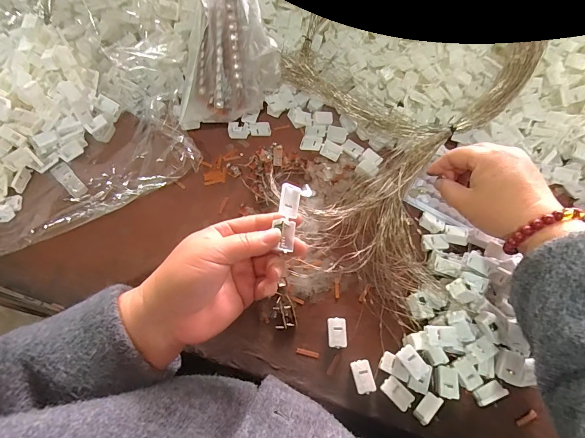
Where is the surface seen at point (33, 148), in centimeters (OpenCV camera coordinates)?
(-31.2, -8.5, 36.5)

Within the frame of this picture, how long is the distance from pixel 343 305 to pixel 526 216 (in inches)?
7.14

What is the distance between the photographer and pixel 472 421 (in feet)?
1.047

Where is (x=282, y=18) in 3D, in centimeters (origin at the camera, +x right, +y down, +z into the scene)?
(-1.6, -31.4, 48.7)

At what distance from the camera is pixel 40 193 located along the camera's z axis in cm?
35.5

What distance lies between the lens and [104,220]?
13.44 inches

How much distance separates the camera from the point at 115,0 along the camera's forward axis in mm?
413

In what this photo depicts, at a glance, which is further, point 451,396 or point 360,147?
point 360,147

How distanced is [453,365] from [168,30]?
521mm

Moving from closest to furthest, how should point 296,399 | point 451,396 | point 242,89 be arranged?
point 296,399
point 451,396
point 242,89

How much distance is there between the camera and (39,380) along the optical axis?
8.20 inches

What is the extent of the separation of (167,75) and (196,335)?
0.363 m

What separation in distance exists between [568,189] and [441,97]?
0.201m

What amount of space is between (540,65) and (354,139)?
26.9 centimetres

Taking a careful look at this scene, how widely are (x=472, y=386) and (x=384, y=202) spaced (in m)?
0.195

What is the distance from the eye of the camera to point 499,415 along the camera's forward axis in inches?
12.68

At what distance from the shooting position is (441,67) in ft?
1.378

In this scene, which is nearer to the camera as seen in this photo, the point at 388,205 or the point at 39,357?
the point at 39,357

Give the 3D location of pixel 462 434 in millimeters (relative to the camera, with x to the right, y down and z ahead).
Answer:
(158, 201, 316)

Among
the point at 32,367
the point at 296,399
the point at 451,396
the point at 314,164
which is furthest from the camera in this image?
the point at 314,164

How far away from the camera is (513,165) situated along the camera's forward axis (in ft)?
0.931

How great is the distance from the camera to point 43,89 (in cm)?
36.1

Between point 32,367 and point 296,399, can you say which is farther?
point 296,399
